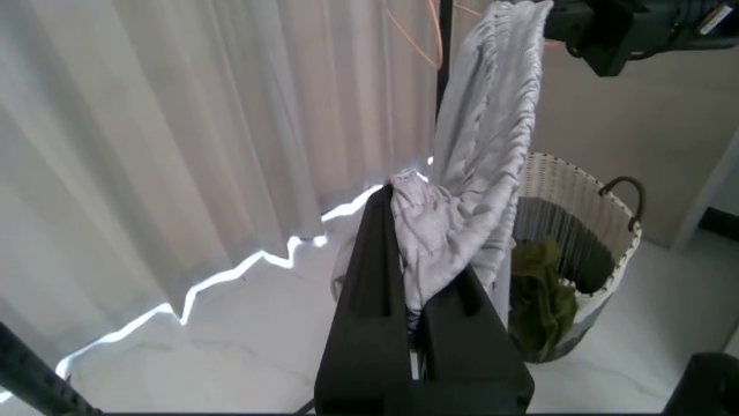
The direct distance between the surface at column 211, row 370 and the surface at column 246, row 203 works out to 54 centimetres.
The distance from the camera to the surface at column 693, row 106 is 116 centimetres.
Of the surface at column 375, row 80 and the surface at column 211, row 370, the one sitting further away is the surface at column 375, row 80.
